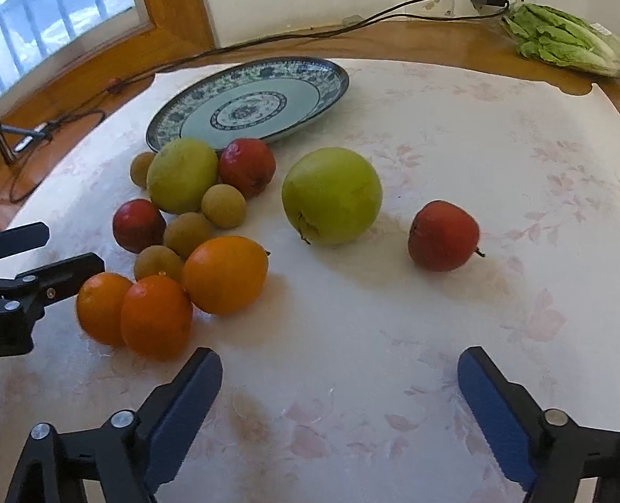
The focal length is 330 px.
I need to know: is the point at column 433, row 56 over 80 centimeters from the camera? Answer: No
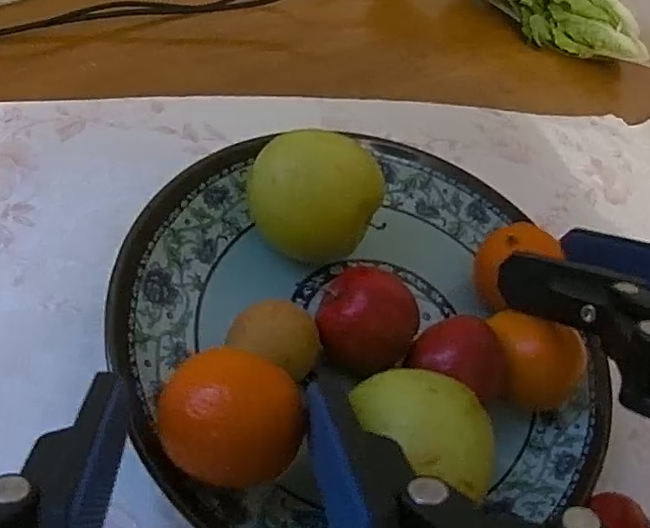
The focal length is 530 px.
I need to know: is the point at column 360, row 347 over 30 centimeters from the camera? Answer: No
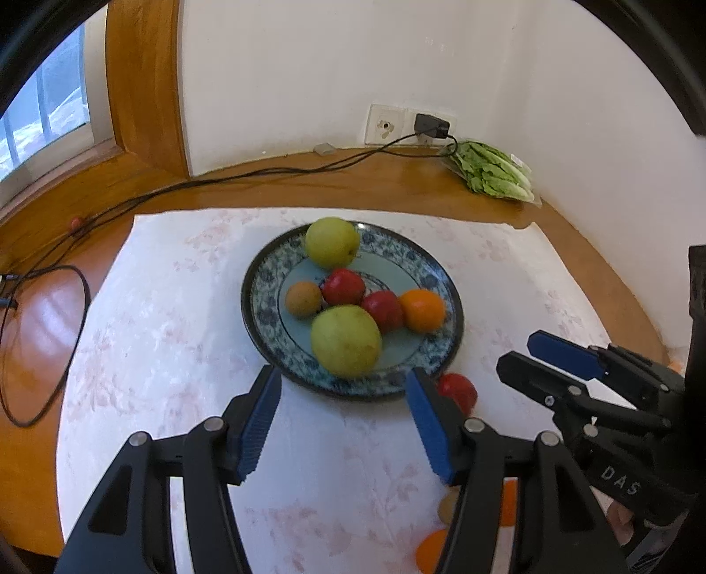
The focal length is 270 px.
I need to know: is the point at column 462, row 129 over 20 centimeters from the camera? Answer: Yes
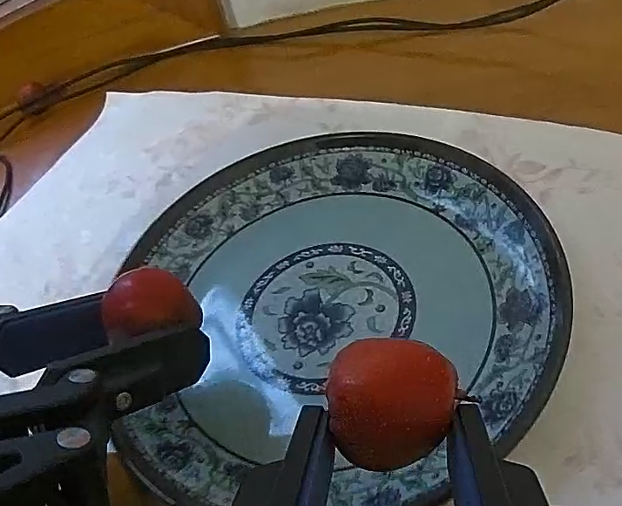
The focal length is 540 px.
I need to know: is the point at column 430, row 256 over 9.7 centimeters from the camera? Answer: Yes
